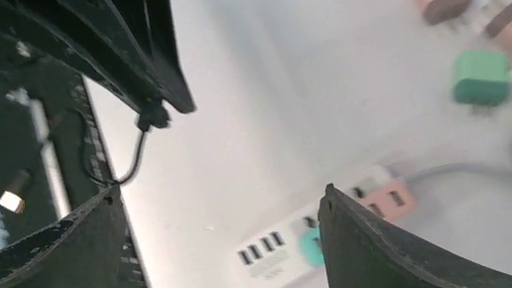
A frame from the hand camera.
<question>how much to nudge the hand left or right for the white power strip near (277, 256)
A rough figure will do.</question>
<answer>4 centimeters right</answer>
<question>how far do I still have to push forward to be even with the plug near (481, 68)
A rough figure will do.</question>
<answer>22 centimeters</answer>
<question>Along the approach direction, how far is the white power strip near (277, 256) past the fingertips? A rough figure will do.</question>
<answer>7 centimeters</answer>
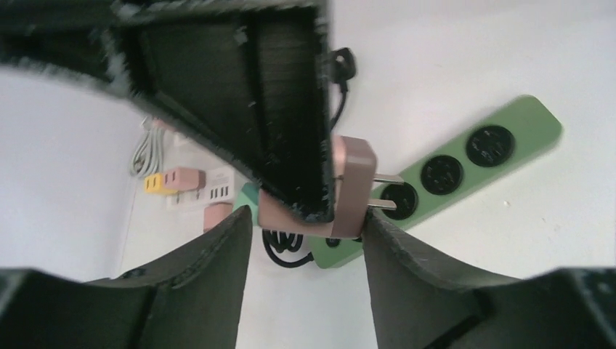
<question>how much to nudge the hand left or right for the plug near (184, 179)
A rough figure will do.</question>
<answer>17 centimeters left</answer>
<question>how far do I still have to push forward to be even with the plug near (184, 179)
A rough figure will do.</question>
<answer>19 centimeters</answer>
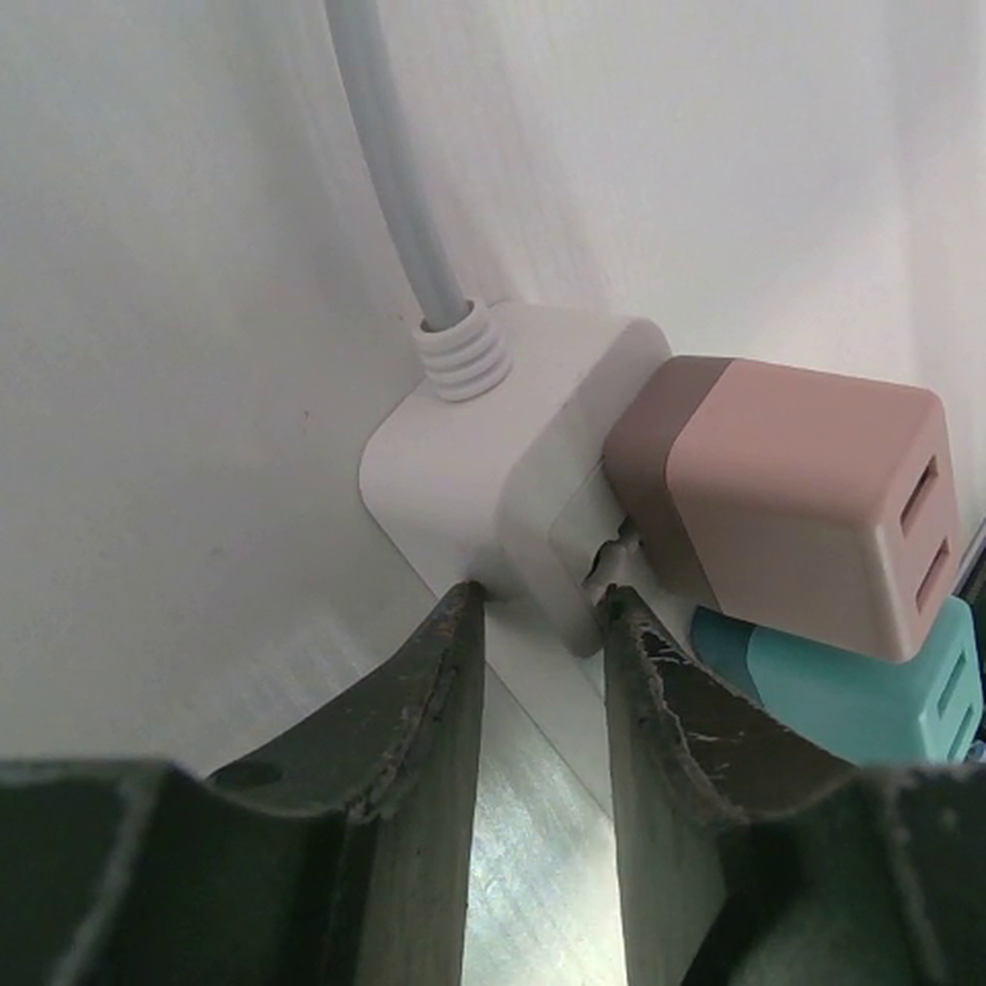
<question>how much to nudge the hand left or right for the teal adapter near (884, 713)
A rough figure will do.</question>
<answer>6 centimeters right</answer>
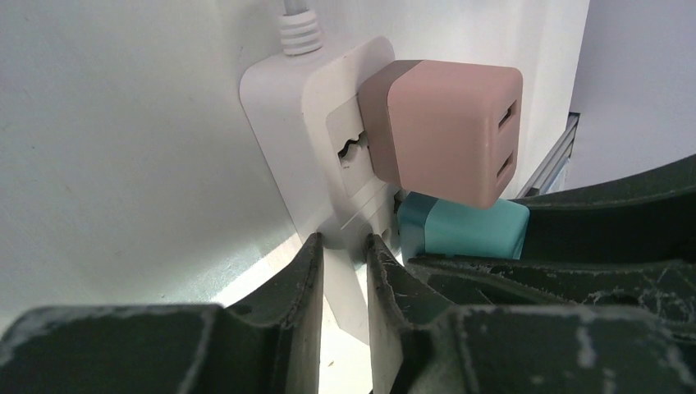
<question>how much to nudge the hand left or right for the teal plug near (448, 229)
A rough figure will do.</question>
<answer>4 centimeters right</answer>
